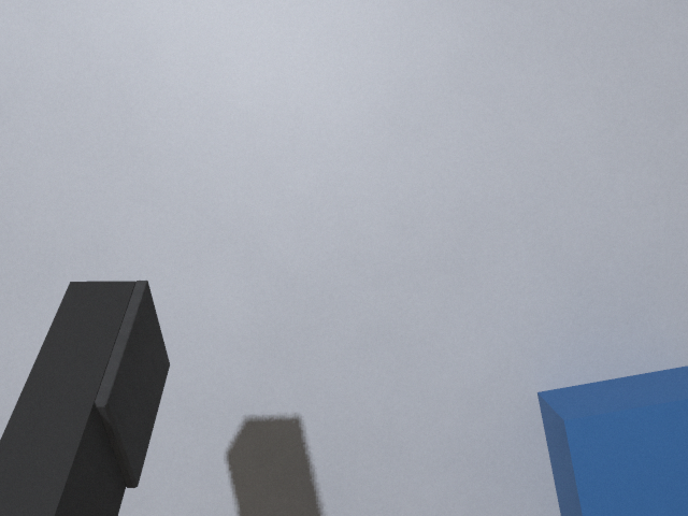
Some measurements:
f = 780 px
distance from camera to the block at (658, 446) (cm)? Tell me briefly.
Answer:
Close to 11.9 cm.
Can you tell how far the point at (562, 237) is from the camera (cm)? Tell me briefly.
Answer:
The depth is 15.1 cm.
Estimate the camera's range to the point at (350, 389). Report lengths in cm. Tell me briefly.
Answer:
Estimated at 15.4 cm.
Please determine how far apart the block at (658, 446) and the point at (562, 237) are. Report lengths in cm. Tell me briefly.
Answer:
They're about 4.6 cm apart.
How far is the point at (656, 390) located from the point at (679, 380) (cm)? Tell me briefly.
Answer:
I'd say 0.8 cm.
which is nearer, the point at (418, 274) or the point at (656, 390)
Tell me briefly.
Answer:
The point at (656, 390), it seems.
